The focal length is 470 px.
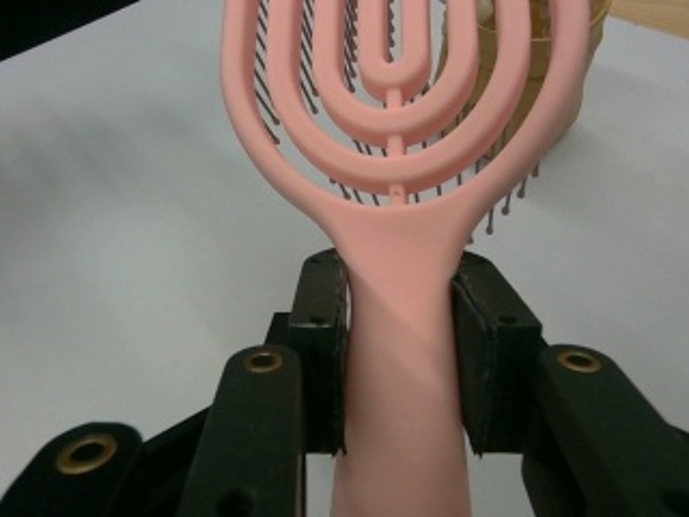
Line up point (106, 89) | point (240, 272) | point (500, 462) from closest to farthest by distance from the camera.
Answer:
point (500, 462) → point (240, 272) → point (106, 89)

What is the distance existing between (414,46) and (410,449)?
7.4 cm

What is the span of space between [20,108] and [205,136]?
18.2cm

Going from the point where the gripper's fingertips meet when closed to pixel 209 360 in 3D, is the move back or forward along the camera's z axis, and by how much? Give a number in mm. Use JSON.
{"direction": "forward", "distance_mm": 108}

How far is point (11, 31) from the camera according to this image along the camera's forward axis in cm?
48.5

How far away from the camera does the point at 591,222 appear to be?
235 millimetres

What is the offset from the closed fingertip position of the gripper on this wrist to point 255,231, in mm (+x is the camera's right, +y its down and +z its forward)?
(-62, -22, 154)

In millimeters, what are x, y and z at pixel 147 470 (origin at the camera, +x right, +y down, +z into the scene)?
(-26, 28, 61)

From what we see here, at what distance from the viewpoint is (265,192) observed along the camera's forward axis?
0.931 ft

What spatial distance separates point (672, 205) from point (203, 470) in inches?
10.39

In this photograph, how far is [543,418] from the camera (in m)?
0.068

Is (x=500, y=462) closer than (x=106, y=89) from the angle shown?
Yes

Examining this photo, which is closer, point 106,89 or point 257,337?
point 257,337

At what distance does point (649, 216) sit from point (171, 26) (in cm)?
42.6

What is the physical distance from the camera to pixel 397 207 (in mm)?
86

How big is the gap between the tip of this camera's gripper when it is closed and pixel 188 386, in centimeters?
14.1

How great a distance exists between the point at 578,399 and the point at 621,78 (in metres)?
0.315

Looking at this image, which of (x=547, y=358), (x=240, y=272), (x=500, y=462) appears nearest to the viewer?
(x=547, y=358)

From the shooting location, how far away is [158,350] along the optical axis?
22.8 cm

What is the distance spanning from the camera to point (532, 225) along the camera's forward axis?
0.786 ft

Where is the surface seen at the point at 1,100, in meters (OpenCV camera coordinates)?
(-0.291, -0.134, 0.399)

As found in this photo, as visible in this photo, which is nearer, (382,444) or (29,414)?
(382,444)

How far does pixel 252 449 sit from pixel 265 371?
0.051ft

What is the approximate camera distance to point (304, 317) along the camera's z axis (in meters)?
0.075

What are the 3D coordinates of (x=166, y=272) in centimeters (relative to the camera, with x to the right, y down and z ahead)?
(-9.7, 0.8, 25.7)

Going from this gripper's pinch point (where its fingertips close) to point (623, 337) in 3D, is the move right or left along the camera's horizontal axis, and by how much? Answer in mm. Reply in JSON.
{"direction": "right", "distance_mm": 108}

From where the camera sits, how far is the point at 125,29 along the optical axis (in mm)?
450
